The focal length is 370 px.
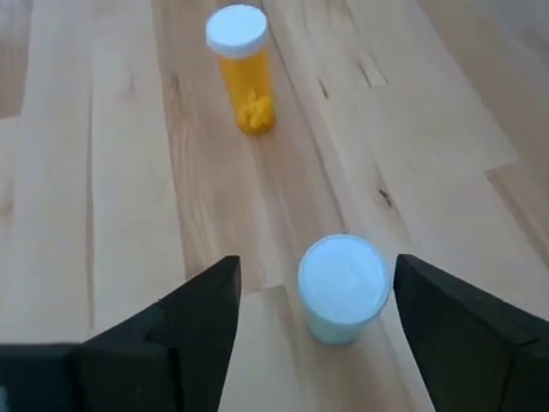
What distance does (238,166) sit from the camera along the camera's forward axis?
0.198 meters

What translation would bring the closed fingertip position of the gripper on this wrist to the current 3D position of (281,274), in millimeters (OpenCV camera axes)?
(-11, 12, 60)

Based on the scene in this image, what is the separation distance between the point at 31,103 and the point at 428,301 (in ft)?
0.844

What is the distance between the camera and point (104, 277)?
17.7 centimetres

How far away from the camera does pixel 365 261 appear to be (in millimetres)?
105

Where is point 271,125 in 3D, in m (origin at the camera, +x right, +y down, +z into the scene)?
(-0.001, -0.045, 0.206)

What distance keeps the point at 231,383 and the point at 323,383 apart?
0.037 meters

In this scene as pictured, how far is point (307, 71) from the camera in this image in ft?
0.738

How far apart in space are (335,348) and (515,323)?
0.320 feet

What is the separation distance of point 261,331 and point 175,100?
0.146m

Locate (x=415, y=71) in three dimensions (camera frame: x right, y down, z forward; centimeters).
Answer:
(8.4, -8.0, 21.7)

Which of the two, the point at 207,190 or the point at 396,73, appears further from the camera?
the point at 396,73

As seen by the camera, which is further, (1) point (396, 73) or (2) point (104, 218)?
(1) point (396, 73)

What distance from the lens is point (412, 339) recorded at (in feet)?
0.303

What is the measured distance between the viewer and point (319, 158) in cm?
19.5

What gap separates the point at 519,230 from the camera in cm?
16.6

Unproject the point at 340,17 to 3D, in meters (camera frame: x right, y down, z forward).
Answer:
(0.044, -0.126, 0.245)

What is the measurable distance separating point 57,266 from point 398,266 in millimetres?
162

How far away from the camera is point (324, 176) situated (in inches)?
7.48

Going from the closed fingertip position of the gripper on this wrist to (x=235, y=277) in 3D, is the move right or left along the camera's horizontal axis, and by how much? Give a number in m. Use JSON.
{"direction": "left", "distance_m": 0.024}

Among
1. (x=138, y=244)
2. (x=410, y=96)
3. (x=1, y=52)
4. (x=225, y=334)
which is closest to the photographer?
(x=225, y=334)

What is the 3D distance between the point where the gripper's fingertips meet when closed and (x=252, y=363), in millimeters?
68

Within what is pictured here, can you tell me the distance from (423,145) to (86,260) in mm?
180

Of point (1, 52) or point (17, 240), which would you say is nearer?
point (17, 240)

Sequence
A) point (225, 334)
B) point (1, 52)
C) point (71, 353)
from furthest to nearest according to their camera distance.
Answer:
1. point (1, 52)
2. point (225, 334)
3. point (71, 353)

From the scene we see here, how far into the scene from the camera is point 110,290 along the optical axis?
0.174 m

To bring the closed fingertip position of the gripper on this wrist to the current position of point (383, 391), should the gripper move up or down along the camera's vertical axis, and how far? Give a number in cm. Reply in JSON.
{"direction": "down", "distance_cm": 5.4}
